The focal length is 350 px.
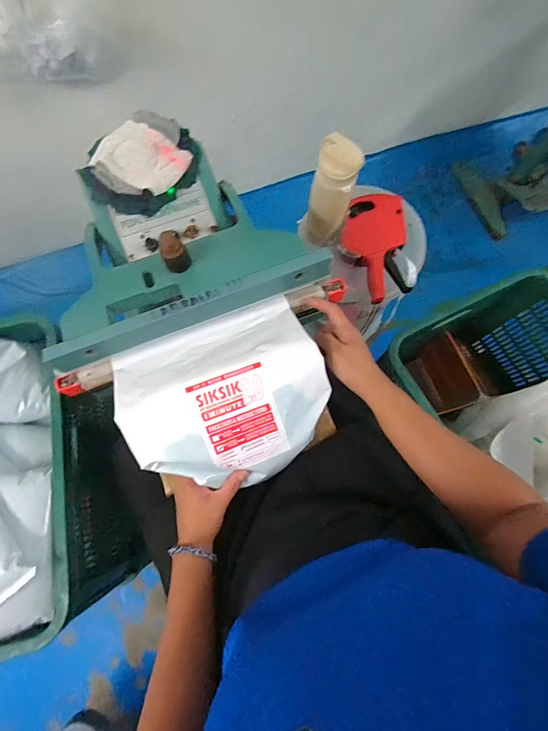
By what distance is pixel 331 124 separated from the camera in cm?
151.1

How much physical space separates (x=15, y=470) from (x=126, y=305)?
374 millimetres

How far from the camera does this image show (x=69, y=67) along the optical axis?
723 mm

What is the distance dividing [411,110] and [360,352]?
146.0 cm

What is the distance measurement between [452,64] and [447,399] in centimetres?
120.6

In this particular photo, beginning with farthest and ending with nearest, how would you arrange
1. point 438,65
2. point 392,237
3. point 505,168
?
point 505,168 → point 438,65 → point 392,237

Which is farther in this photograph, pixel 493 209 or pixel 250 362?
pixel 493 209

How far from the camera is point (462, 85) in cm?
125.0

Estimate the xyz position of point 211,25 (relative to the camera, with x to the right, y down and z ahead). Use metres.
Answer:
(-0.257, -1.409, 1.432)

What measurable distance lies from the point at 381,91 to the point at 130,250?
142.8cm

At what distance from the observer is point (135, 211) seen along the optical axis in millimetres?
470

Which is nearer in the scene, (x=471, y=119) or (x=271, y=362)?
(x=271, y=362)

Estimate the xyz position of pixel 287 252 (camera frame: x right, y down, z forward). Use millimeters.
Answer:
(16, -136, 418)

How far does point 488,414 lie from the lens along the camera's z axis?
608 mm

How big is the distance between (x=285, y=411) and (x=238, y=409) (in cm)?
5.8

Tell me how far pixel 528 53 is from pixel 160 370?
4.834ft

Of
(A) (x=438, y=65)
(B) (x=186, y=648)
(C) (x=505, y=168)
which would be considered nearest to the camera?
(B) (x=186, y=648)

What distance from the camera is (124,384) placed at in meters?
0.429

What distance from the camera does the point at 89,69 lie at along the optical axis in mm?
756

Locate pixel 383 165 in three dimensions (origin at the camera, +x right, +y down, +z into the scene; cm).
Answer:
(48.4, -88.4, 153.1)

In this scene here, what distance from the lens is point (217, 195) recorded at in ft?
1.606

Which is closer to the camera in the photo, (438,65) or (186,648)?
(186,648)

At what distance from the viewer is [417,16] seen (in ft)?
3.727
